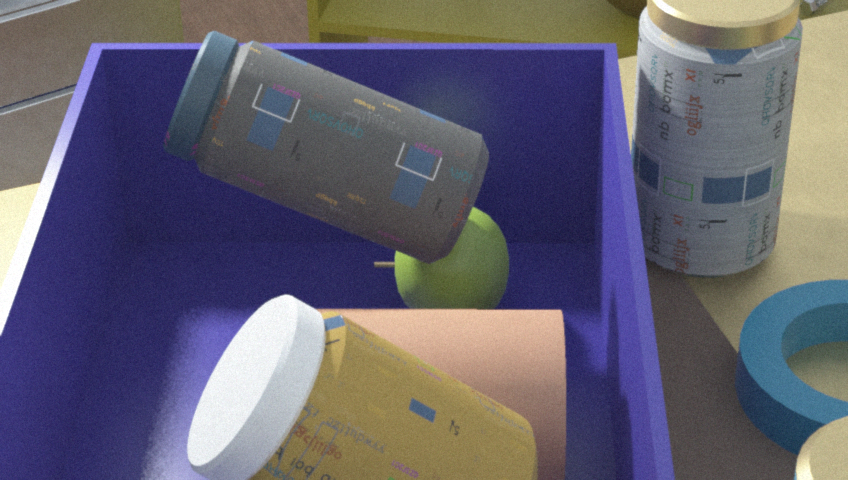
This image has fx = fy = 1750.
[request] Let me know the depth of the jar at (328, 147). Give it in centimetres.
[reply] 77.3 centimetres.
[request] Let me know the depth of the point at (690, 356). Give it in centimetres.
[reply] 85.5 centimetres.
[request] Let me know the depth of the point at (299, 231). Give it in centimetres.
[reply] 92.8 centimetres.
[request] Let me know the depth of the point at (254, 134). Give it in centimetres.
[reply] 77.0 centimetres.
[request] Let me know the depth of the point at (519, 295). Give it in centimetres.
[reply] 89.2 centimetres.
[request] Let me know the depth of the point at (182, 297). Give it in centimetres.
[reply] 89.4 centimetres.
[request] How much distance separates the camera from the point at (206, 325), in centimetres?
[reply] 87.5 centimetres.
